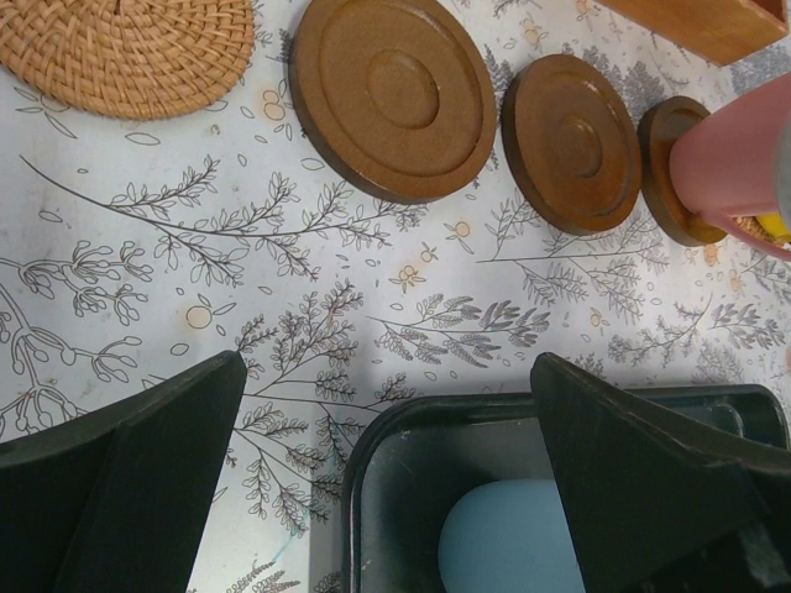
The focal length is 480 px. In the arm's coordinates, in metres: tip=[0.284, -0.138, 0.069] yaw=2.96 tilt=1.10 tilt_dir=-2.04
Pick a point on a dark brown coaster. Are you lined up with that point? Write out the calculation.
Dark brown coaster: at (393, 95)
Where the gripper would land if lowered straight down: (316, 366)
Gap right in the image ≈ 0.031 m
Gap up in the image ≈ 0.128 m
Image right, in the arm's axes = (cos(yaw), sin(yaw)) = (cos(2.96), sin(2.96)) = (-0.984, 0.181)
Image up, in the arm's axes = (-sin(yaw), cos(yaw)) = (-0.181, -0.984)
Move = gap right × image right + gap up × image up = 0.031 × (-0.984, 0.181) + 0.128 × (-0.181, -0.984) = (-0.054, -0.120) m
Target = tip + move = (0.284, -0.138) + (-0.054, -0.120) = (0.230, -0.258) m
Length of the move = √((-0.054)² + (-0.120)²) = 0.132 m
Lined up (within 0.02 m)? 0.132 ≥ 0.02, so no
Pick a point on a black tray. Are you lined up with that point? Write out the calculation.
Black tray: at (429, 450)
Where the gripper would land if lowered straight down: (316, 366)
Gap right in the image ≈ 0.055 m
Gap up in the image ≈ -0.039 m
Image right, in the arm's axes = (cos(yaw), sin(yaw)) = (cos(2.96), sin(2.96)) = (-0.984, 0.181)
Image up, in the arm's axes = (-sin(yaw), cos(yaw)) = (-0.181, -0.984)
Move = gap right × image right + gap up × image up = 0.055 × (-0.984, 0.181) + (-0.039) × (-0.181, -0.984) = (-0.047, 0.048) m
Target = tip + move = (0.284, -0.138) + (-0.047, 0.048) = (0.237, -0.090) m
Length of the move = √((-0.047)² + 0.048²) = 0.067 m
Lined up (within 0.02 m)? 0.067 ≥ 0.02, so no
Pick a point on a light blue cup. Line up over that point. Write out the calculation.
Light blue cup: at (507, 538)
Where the gripper would land if lowered straight down: (316, 366)
Gap right in the image ≈ 0.060 m
Gap up in the image ≈ -0.065 m
Image right, in the arm's axes = (cos(yaw), sin(yaw)) = (cos(2.96), sin(2.96)) = (-0.984, 0.181)
Image up, in the arm's axes = (-sin(yaw), cos(yaw)) = (-0.181, -0.984)
Move = gap right × image right + gap up × image up = 0.060 × (-0.984, 0.181) + (-0.065) × (-0.181, -0.984) = (-0.047, 0.075) m
Target = tip + move = (0.284, -0.138) + (-0.047, 0.075) = (0.237, -0.063) m
Length of the move = √((-0.047)² + 0.075²) = 0.089 m
Already lined up (within 0.02 m)? 0.089 ≥ 0.02, so no
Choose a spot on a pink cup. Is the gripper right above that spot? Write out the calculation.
Pink cup: at (732, 161)
Where the gripper would land if lowered straight down: (316, 366)
Gap right in the image ≈ 0.243 m
Gap up in the image ≈ 0.125 m
Image right, in the arm's axes = (cos(yaw), sin(yaw)) = (cos(2.96), sin(2.96)) = (-0.984, 0.181)
Image up, in the arm's axes = (-sin(yaw), cos(yaw)) = (-0.181, -0.984)
Move = gap right × image right + gap up × image up = 0.243 × (-0.984, 0.181) + 0.125 × (-0.181, -0.984) = (-0.262, -0.079) m
Target = tip + move = (0.284, -0.138) + (-0.262, -0.079) = (0.022, -0.217) m
Length of the move = √((-0.262)² + (-0.079)²) = 0.274 m
Lined up (within 0.02 m)? 0.274 ≥ 0.02, so no
